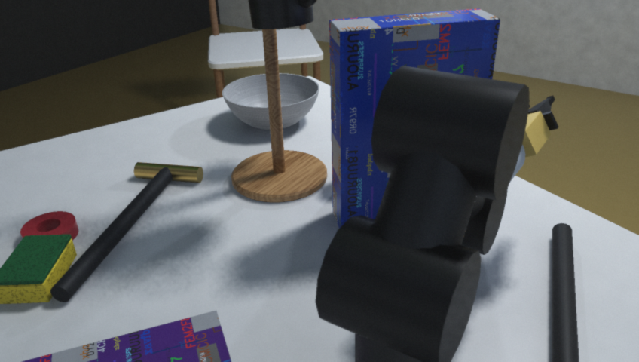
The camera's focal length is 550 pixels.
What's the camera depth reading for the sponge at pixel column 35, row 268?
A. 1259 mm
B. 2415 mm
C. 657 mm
C.
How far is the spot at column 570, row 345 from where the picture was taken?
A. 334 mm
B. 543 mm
B.
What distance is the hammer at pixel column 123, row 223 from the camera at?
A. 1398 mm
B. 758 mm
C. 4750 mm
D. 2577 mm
B.
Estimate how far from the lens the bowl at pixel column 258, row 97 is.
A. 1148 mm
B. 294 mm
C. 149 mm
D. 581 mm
A.
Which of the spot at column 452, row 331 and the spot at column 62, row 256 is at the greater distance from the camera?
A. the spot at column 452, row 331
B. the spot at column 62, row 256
B.
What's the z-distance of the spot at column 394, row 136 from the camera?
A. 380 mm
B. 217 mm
A.
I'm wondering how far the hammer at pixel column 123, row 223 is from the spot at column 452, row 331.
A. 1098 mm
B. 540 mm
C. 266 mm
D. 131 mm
B.
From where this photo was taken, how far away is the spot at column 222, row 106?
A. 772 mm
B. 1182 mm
B.
